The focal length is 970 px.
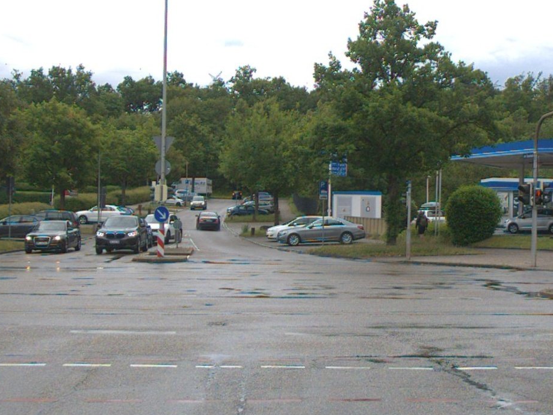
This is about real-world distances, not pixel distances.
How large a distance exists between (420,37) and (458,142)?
5018 millimetres

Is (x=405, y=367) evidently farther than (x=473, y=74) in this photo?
No

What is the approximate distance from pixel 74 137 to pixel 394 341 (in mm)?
57719

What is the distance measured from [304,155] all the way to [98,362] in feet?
118

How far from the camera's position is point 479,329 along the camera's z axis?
1422 centimetres

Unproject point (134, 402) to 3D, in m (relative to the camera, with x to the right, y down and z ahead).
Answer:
(-1.20, 1.57, 8.31)

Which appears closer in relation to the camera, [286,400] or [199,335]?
[286,400]

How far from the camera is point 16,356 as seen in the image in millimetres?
11336

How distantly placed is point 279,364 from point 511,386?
2692 millimetres

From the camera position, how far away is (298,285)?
2342cm

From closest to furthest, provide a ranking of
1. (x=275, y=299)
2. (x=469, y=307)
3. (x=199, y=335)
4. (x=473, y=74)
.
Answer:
(x=199, y=335) → (x=469, y=307) → (x=275, y=299) → (x=473, y=74)

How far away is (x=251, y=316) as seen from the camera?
15854 millimetres

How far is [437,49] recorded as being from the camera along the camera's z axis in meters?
44.0

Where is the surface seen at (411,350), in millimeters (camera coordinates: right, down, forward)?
(1693, 1705, 12038)

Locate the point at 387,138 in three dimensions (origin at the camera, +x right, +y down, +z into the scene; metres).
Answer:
(4.85, -2.90, 42.43)

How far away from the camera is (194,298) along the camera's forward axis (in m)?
19.6

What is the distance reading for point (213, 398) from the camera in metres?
8.49

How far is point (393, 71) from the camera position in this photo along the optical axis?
147ft

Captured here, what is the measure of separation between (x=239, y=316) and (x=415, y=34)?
32.0 meters

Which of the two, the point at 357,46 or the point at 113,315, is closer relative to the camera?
the point at 113,315

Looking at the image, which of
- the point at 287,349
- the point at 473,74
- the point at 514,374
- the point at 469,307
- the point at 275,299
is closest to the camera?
the point at 514,374

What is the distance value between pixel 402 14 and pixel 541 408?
3887 cm

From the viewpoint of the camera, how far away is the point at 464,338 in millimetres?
13264
